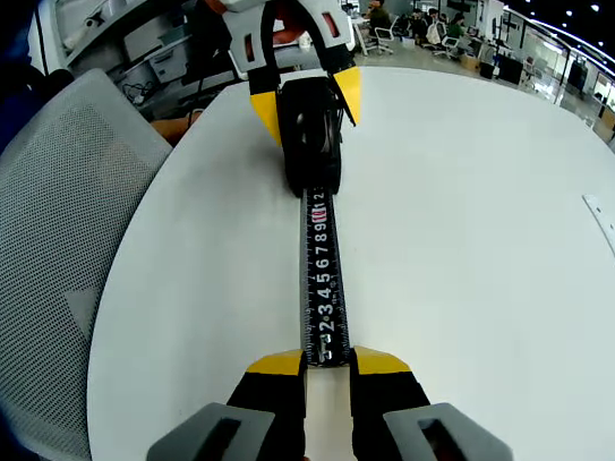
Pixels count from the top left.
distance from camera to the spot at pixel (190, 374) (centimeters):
12
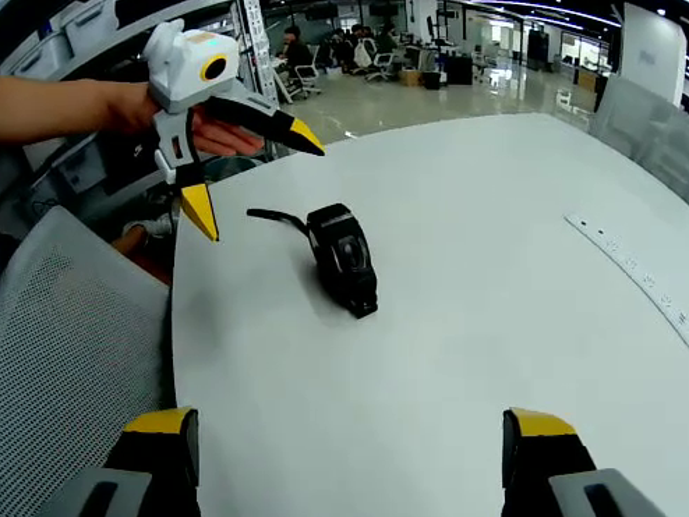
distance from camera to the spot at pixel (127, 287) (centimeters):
29
